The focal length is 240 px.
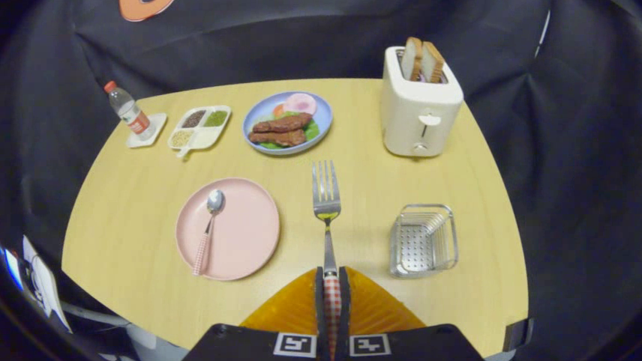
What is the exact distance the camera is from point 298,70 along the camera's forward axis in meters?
0.728

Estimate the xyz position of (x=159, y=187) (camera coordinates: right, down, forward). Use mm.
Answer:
(-384, 27, 477)

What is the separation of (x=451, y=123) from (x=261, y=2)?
0.646m

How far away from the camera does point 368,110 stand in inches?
22.09

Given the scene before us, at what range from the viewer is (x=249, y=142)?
483 mm

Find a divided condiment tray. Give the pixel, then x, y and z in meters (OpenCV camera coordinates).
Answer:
(199, 127), at (-0.313, -0.148, 0.550)

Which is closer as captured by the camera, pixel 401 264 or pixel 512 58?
pixel 401 264

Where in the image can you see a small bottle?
(127,108)

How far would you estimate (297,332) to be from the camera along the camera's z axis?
0.076m

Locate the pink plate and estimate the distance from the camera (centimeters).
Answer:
(227, 229), 40.4 centimeters

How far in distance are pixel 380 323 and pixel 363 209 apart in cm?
33.6

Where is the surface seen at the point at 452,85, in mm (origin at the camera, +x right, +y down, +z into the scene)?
(222, -183, 337)

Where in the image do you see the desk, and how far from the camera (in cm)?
[364,183], 44.4 cm

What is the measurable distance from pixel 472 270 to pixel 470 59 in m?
0.755

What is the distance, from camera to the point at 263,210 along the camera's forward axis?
0.418m

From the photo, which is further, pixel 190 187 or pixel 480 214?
pixel 190 187

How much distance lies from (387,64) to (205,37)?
618 millimetres

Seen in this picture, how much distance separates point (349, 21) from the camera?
1.824 feet

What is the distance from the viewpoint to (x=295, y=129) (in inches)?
19.58

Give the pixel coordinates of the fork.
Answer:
(327, 198)

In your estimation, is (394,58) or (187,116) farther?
(187,116)

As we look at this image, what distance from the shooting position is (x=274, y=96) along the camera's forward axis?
0.566 metres

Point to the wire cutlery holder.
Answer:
(423, 240)
